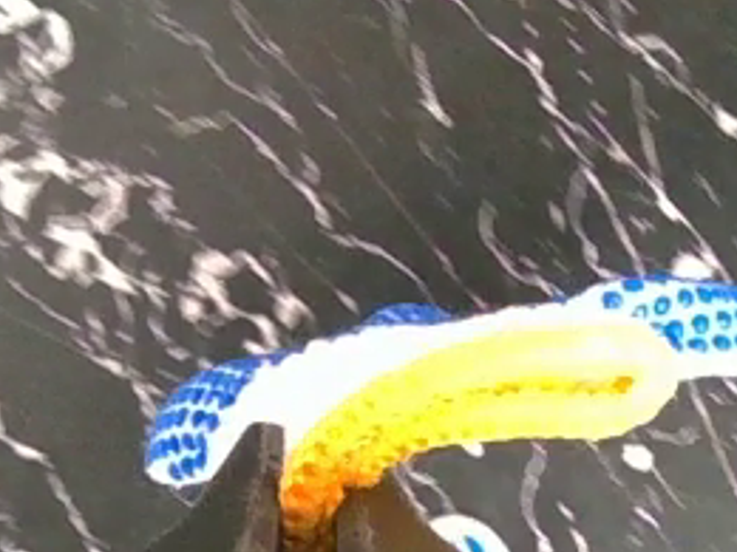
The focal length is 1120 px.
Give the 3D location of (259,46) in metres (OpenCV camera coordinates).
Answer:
(-0.037, -0.077, 0.377)

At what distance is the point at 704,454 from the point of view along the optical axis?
1.062 ft

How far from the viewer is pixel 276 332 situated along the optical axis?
36.1 cm

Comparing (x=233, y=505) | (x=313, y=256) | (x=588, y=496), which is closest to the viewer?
(x=233, y=505)

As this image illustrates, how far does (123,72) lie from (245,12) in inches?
1.91

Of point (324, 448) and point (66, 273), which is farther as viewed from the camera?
point (66, 273)

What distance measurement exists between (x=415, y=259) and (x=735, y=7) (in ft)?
0.401

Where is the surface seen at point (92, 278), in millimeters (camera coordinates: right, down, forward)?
(-96, 1, 381)

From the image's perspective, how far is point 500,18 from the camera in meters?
0.358

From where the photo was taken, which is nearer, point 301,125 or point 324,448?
point 324,448

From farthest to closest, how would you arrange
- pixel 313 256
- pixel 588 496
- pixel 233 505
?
1. pixel 313 256
2. pixel 588 496
3. pixel 233 505

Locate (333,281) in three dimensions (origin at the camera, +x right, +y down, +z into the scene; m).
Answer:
(-0.012, 0.002, 0.359)

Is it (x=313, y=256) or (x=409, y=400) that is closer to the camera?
(x=409, y=400)

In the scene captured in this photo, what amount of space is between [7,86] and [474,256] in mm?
184

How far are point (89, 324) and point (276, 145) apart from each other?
0.292ft

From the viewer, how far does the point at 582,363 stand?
0.128m

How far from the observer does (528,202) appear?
347 mm

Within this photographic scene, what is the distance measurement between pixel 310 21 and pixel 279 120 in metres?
0.035

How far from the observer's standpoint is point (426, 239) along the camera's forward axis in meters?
0.353

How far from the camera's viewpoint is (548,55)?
0.352 m

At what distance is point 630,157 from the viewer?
1.120 feet

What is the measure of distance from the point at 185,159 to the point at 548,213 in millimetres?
124

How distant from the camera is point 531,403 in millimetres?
128
